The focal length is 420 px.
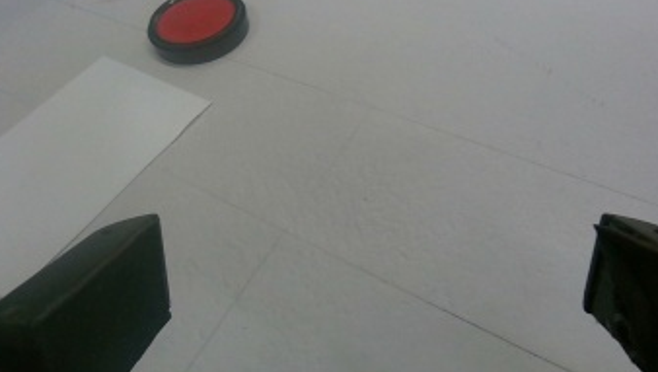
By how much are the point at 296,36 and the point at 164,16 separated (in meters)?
0.095

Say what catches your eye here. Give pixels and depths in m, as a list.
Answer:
- paper (51,164): 0.250 m

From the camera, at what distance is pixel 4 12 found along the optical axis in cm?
35.1

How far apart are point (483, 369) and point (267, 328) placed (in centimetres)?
9.0

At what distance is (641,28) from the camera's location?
0.262 meters

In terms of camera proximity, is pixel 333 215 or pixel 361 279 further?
pixel 333 215

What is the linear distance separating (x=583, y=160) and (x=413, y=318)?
0.396 ft

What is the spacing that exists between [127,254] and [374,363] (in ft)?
0.402

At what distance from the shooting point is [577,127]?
224 millimetres

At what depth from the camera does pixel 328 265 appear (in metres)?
0.195

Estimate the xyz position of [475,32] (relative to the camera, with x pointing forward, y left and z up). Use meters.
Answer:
(0.276, -0.095, 0.100)

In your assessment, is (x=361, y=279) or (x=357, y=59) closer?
(x=361, y=279)

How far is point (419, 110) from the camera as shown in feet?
0.797

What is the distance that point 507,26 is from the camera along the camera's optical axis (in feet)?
0.908

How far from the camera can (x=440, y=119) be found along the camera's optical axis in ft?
0.779

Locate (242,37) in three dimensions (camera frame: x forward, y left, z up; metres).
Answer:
(0.295, 0.059, 0.101)

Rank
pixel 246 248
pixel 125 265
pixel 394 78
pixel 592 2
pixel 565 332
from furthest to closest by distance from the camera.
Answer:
pixel 592 2, pixel 394 78, pixel 246 248, pixel 565 332, pixel 125 265

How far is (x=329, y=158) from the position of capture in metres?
0.230
